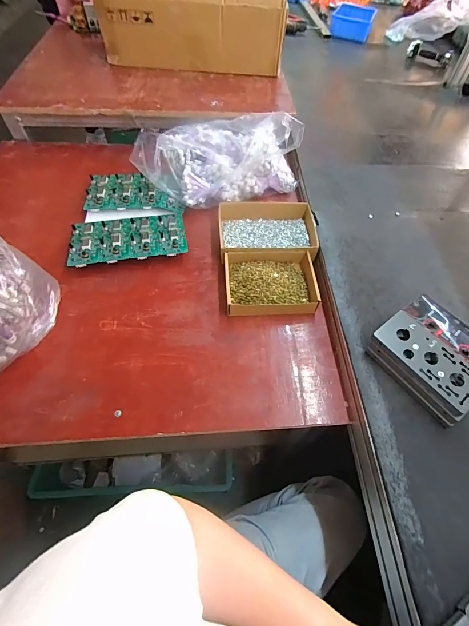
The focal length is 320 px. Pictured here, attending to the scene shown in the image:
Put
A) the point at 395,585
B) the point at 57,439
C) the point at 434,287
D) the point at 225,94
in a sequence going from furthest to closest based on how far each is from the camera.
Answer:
the point at 225,94 → the point at 434,287 → the point at 57,439 → the point at 395,585

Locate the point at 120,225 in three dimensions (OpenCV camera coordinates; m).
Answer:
(-0.244, -0.190, 0.702)

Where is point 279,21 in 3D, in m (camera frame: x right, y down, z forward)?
(0.130, -0.832, 0.881)

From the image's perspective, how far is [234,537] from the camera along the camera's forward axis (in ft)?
1.063

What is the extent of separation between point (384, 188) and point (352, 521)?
0.742 m

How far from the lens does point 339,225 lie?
0.680m

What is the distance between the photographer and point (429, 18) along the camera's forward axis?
52.94 inches

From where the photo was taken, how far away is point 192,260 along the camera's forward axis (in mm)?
684

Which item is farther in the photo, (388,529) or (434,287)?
(434,287)

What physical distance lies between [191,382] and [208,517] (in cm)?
23.1

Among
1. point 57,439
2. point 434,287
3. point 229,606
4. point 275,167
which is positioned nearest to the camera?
point 229,606

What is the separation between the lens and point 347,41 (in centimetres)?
140.4

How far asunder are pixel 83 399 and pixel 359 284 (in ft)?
1.704

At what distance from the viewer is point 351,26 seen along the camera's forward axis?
135.6 centimetres

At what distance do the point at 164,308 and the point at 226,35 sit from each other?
862mm

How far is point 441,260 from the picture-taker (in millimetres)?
627

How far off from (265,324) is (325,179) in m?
0.439

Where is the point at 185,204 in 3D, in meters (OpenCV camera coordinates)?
(-0.110, -0.250, 0.732)

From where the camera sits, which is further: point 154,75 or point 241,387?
point 154,75

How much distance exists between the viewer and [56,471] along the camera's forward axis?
3.115 ft

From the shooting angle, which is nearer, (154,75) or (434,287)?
(434,287)

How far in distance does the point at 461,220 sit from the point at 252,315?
533mm

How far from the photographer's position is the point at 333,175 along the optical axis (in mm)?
797
